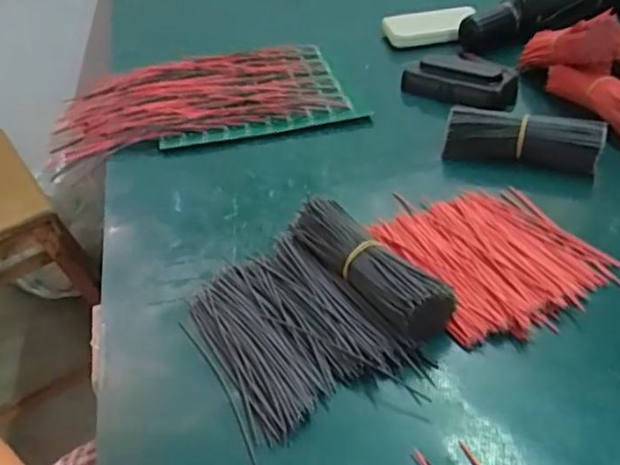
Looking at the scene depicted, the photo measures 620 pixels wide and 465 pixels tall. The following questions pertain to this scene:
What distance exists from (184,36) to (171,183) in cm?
85.1

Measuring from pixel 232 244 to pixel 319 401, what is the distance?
15.6cm

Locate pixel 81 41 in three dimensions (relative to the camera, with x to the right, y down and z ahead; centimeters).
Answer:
(-50.5, -42.1, 136.3)

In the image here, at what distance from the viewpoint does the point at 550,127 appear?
474 mm

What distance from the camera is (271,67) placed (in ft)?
2.19

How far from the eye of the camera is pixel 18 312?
149.0cm

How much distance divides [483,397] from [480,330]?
0.136 feet

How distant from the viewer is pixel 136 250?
17.16 inches

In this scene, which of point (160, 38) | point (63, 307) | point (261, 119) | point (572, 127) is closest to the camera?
point (572, 127)

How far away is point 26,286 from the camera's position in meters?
1.47

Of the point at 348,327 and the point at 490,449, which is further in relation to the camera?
the point at 348,327

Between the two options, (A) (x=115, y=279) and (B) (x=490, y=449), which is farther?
(A) (x=115, y=279)

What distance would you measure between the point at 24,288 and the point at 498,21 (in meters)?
1.27

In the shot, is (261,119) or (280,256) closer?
(280,256)

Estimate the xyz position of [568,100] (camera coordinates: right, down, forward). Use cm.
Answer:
(22.5, -11.5, 54.6)

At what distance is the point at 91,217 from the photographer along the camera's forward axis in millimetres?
1372

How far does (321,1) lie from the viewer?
1.07m

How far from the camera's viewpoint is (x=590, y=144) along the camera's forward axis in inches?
17.98

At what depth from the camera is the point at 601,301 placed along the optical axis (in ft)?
1.20

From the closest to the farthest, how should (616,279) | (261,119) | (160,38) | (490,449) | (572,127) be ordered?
(490,449), (616,279), (572,127), (261,119), (160,38)

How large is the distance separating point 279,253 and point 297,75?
0.30 meters

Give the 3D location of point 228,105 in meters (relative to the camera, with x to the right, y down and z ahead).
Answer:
(-0.080, -0.124, 0.607)

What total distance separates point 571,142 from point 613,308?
157 millimetres
